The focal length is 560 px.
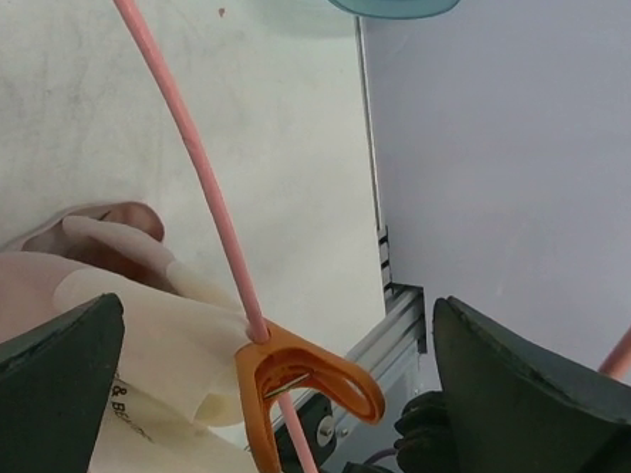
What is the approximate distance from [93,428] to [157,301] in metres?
0.081

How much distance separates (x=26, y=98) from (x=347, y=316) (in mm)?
370

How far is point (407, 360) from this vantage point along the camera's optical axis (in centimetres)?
68.6

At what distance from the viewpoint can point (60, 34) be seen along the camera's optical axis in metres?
0.295

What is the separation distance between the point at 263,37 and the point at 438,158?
0.265 metres

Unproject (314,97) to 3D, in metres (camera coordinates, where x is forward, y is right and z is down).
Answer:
(0.484, -0.001, -0.120)

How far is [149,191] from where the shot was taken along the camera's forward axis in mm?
354

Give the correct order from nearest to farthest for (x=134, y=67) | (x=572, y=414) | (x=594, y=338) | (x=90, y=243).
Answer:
(x=572, y=414), (x=90, y=243), (x=134, y=67), (x=594, y=338)

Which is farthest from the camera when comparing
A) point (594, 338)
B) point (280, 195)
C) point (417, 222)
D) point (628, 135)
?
point (417, 222)

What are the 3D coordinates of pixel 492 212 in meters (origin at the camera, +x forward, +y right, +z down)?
(0.601, 0.188, -0.026)

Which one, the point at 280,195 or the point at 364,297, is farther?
the point at 364,297

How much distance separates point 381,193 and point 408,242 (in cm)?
6.6

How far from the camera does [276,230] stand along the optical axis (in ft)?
1.513

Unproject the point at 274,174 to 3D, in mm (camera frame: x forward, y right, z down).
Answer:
(452, -33, -50)

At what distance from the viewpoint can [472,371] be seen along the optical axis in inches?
4.60

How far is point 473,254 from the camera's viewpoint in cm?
63.0

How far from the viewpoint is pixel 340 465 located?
56.2 centimetres

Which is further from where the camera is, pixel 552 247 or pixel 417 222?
pixel 417 222

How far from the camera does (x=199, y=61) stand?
37.6cm

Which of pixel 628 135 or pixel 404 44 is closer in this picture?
pixel 628 135

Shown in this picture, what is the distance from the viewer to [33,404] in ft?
0.317

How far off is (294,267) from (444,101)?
0.809ft

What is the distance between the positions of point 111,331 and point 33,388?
4.0 centimetres
